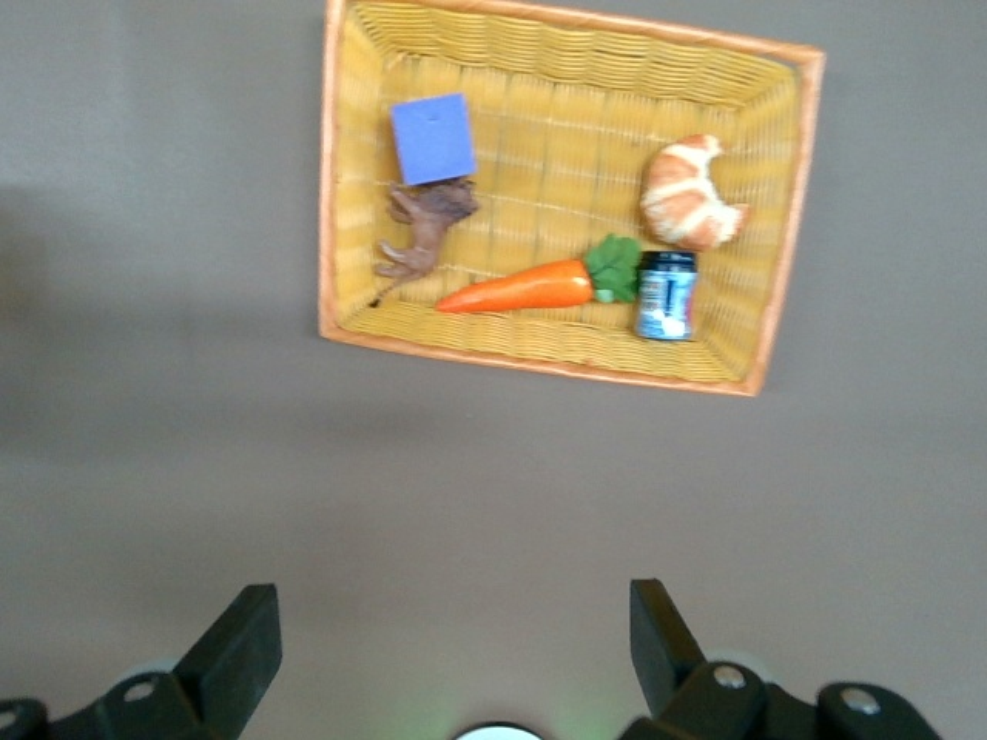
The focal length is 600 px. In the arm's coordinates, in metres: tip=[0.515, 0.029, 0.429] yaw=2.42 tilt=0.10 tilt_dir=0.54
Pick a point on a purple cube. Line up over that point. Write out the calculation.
Purple cube: at (434, 139)
Where the gripper would land: (493, 351)
Offset right in the picture ~ -0.045 m
Offset up in the picture ~ 0.176 m
Picture right, in the arm's axes = (cos(yaw), sin(yaw)) = (cos(2.42), sin(2.42)) = (-0.751, 0.661)
Picture up, in the arm's axes = (-sin(yaw), cos(yaw)) = (-0.661, -0.751)
Move = offset right * picture right + offset up * picture up = -0.045 * (-0.751, 0.661) + 0.176 * (-0.661, -0.751) = (-0.083, -0.162) m
Target = tip + move = (0.515, 0.029) + (-0.083, -0.162) = (0.432, -0.133) m
Length of the move = sqrt((-0.083)**2 + (-0.162)**2) = 0.182 m
Lined up before moving (within 0.02 m)? 0.182 >= 0.02, so no
